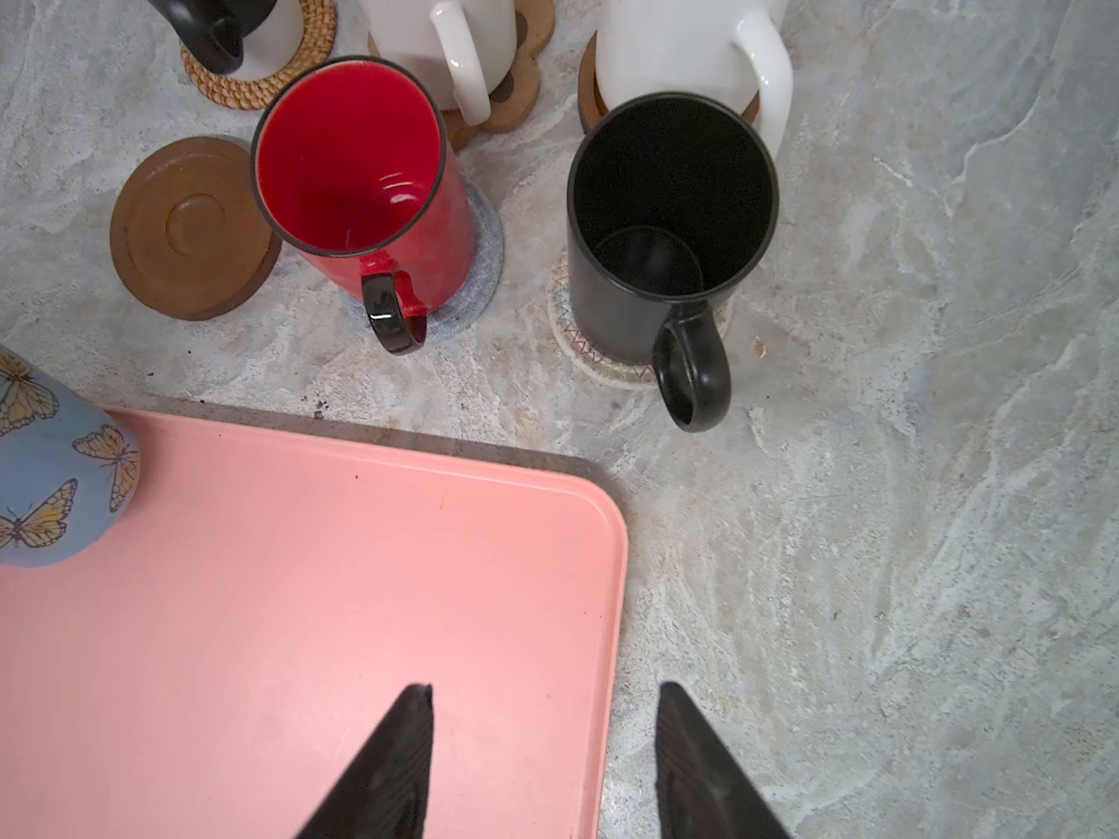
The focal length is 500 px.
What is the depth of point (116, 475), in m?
0.271
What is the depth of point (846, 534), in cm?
27.0
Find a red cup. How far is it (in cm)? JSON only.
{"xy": [358, 185], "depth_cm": 28.5}
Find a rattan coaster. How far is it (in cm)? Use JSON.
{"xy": [244, 95], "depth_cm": 32.8}
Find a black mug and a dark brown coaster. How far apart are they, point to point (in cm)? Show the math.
Black mug: at (673, 185), depth ≈ 24.4 cm
Dark brown coaster: at (196, 246), depth ≈ 31.5 cm
Gap in the image plane ≈ 28.2 cm
Depth gap = 31.5 - 24.4 = 7.1 cm
Distance = sqrt(gap in the image plane^2 + depth gap^2) = sqrt(28.2^2 + 7.1^2) = 29.1 cm
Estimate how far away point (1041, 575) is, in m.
0.260
